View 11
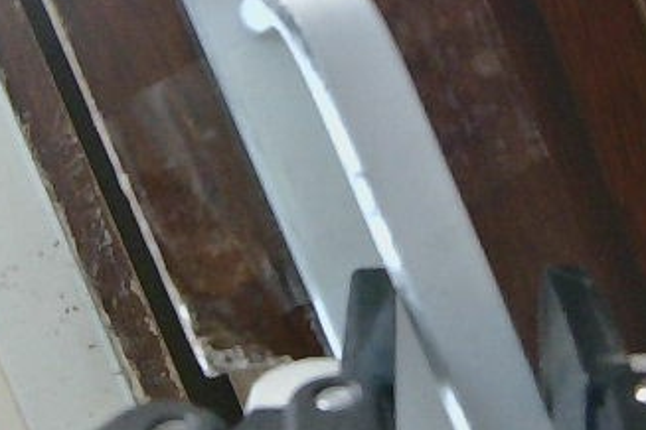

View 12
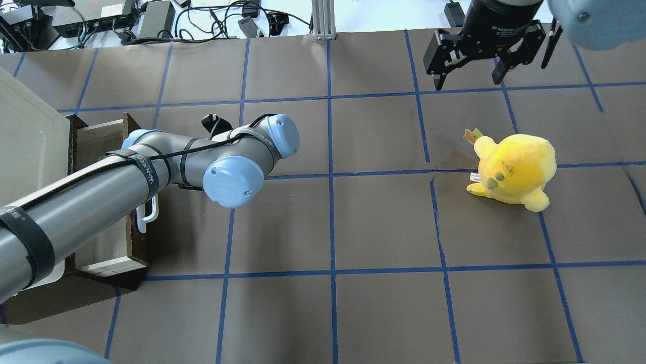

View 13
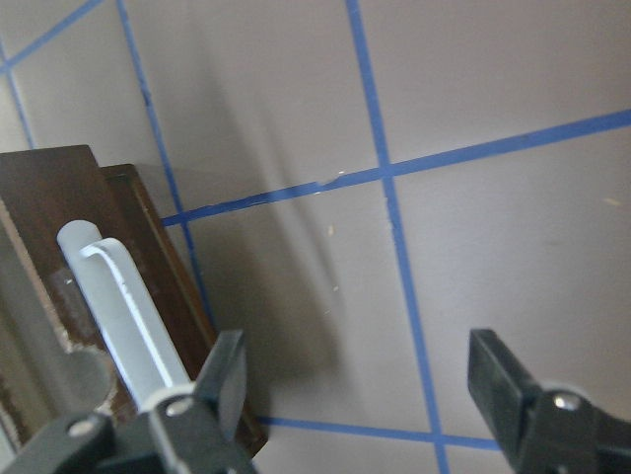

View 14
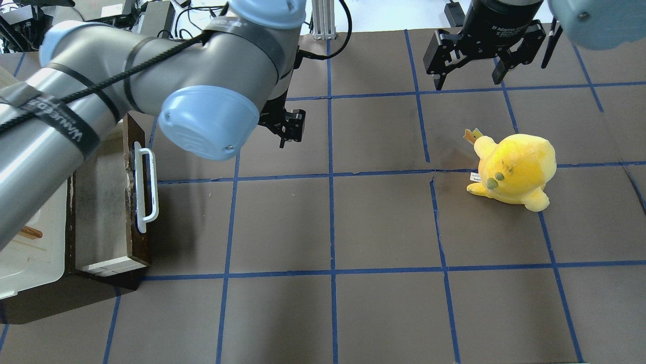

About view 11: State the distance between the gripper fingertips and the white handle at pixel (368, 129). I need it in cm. 4.2 cm.
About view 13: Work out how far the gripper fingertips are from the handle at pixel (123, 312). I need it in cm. 21.2 cm.
